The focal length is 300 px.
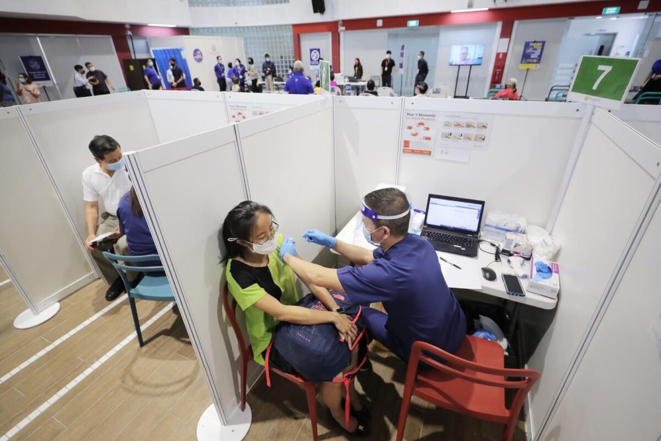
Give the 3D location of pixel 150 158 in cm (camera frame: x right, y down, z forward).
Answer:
(-64, -22, 108)

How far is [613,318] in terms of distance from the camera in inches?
40.2

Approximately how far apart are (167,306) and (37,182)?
4.73ft

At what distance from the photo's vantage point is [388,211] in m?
1.40

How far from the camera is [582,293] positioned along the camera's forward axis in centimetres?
131

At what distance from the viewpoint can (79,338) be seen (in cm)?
239

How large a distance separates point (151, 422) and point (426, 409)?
166 cm

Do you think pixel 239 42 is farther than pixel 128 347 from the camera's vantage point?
Yes

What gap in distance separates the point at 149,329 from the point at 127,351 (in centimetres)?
21

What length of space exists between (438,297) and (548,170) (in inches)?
52.5

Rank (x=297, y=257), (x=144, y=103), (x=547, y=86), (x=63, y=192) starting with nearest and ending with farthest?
(x=297, y=257), (x=63, y=192), (x=144, y=103), (x=547, y=86)

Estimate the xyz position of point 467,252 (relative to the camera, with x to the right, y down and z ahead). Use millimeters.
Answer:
(911, 210, 2008)

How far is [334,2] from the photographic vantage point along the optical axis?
899cm

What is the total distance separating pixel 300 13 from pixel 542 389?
36.4ft

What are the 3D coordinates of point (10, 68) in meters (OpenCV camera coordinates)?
(-7.00, -3.34, 6.63)

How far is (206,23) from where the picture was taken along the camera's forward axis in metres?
10.5

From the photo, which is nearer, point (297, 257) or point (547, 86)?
point (297, 257)

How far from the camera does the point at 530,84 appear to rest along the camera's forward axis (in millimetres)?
8203

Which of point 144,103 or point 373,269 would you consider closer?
point 373,269

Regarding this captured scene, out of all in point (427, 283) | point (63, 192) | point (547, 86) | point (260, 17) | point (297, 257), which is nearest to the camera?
point (427, 283)

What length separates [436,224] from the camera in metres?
2.25

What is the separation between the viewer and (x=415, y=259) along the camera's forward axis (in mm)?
1332

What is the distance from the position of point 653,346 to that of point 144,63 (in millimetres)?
11006
